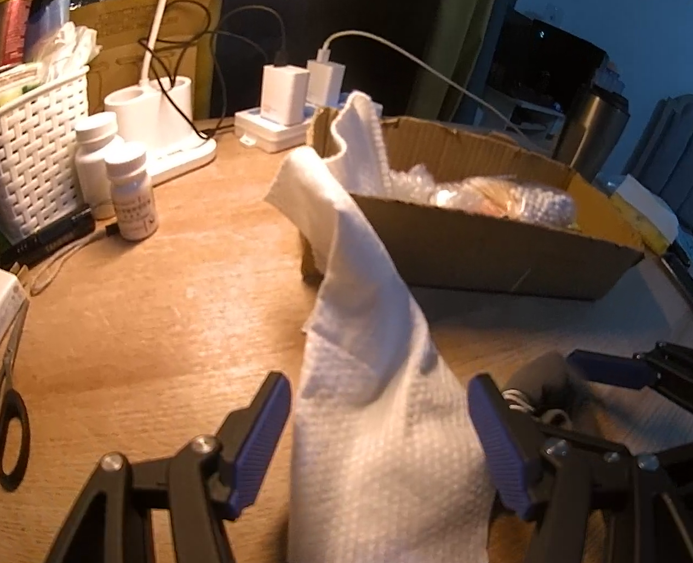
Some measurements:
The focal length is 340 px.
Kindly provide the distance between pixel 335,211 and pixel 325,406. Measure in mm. 81
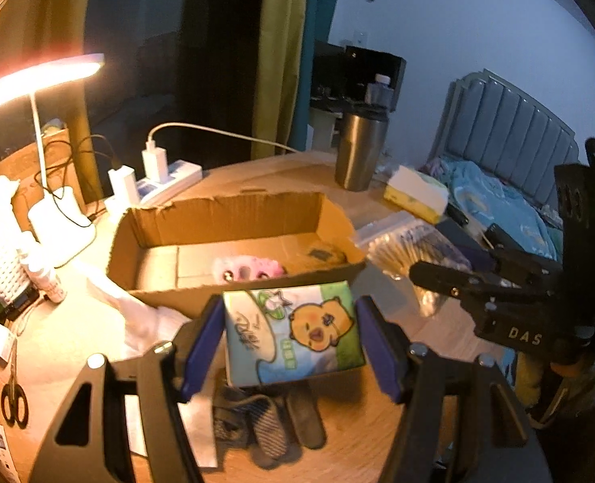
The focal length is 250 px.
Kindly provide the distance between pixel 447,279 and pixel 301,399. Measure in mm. 154
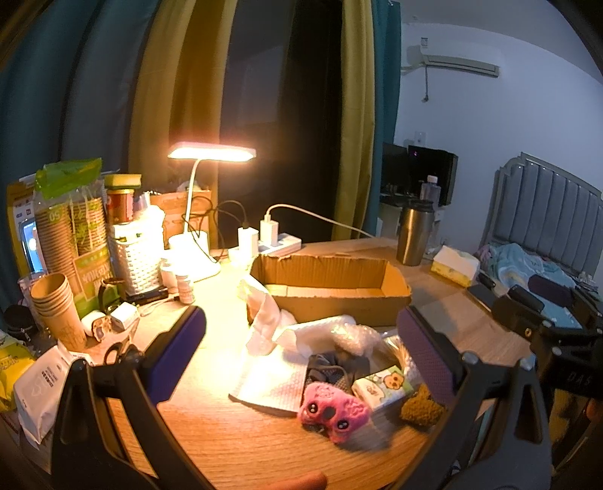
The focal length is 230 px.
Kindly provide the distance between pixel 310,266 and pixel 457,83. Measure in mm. 2346
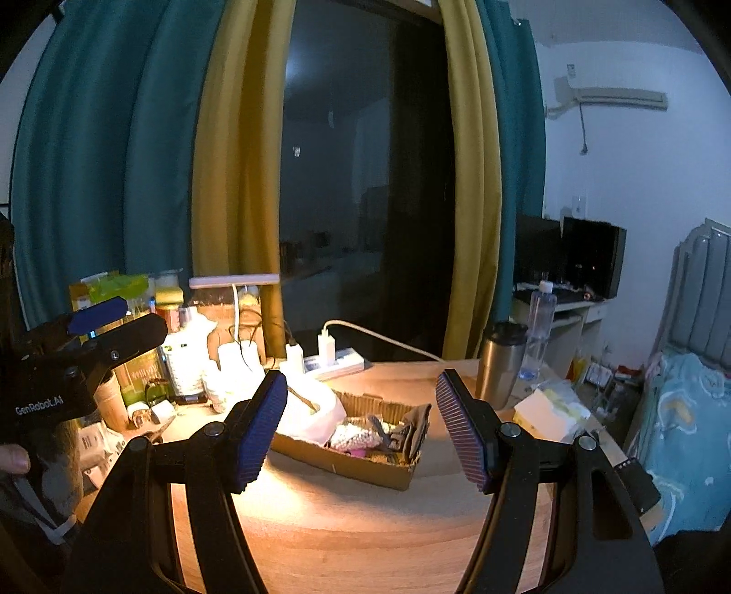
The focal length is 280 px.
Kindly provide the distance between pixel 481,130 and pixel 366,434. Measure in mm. 1044
